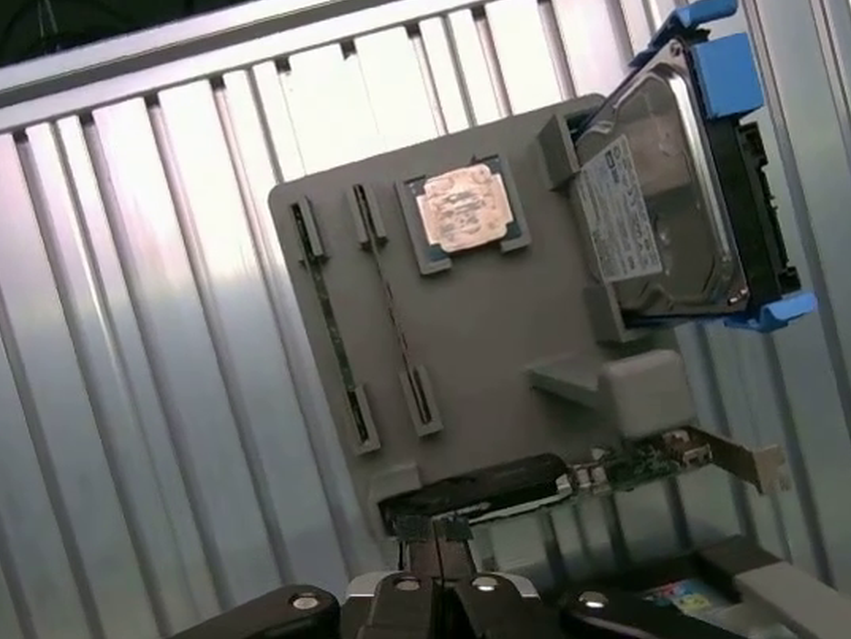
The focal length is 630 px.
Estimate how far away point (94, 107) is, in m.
0.36
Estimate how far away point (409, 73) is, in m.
0.37
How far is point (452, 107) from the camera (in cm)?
36.6
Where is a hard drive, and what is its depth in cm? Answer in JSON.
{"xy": [671, 194], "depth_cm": 24.3}
